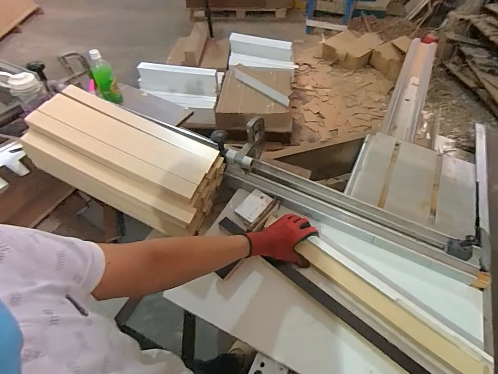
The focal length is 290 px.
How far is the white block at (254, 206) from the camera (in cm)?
77.6
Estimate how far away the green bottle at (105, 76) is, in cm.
106.8
